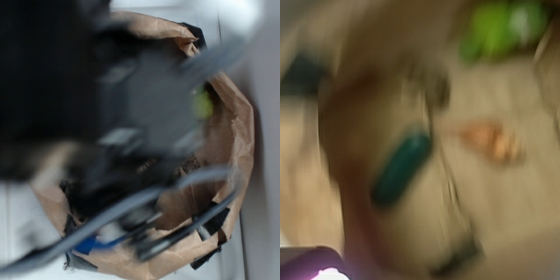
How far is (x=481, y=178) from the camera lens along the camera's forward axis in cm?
25.1

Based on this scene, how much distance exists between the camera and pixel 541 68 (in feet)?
0.819

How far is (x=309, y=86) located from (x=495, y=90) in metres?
0.156

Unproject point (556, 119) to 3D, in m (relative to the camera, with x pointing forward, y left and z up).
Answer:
(0.249, -0.116, 0.018)

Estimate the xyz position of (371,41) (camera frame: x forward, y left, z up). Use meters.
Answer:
(0.247, 0.038, 0.077)

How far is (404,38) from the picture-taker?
0.256 metres

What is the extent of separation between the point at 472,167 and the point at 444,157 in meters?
0.026

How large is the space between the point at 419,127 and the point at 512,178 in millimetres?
88

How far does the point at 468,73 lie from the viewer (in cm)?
26.2

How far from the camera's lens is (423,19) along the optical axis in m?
0.246

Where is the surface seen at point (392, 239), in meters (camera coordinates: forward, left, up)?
(0.246, 0.024, -0.080)

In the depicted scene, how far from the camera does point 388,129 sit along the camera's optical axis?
25.7cm

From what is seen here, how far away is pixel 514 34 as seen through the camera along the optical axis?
0.226 metres

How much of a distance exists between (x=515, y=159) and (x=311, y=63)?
6.71 inches

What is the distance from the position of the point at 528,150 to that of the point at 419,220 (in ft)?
0.355

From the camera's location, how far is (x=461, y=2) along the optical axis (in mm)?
243

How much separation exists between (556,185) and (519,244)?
0.194ft

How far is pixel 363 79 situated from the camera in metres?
0.261
